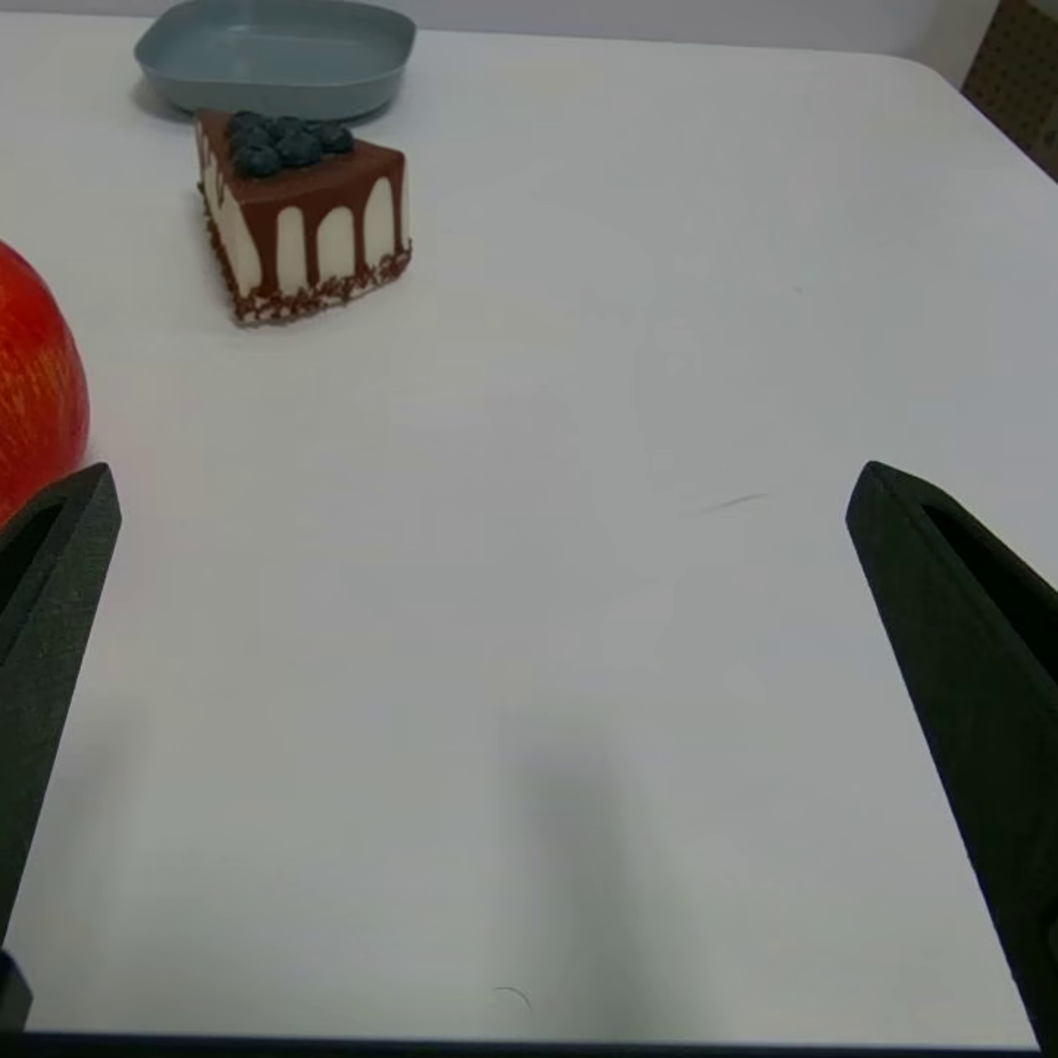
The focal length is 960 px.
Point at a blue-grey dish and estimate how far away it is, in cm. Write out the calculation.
Location: (276, 56)
Opposite edges: (137, 60), (406, 60)
Size in the image = 406 - 137 = 269 px
Real size ≈ 13.7 cm
Distance = focal length · real size / size in the image = 960 · 13.7 / 269 = 48.9 cm
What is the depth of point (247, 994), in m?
0.172
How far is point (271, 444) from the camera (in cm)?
28.4
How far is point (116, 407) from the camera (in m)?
0.294
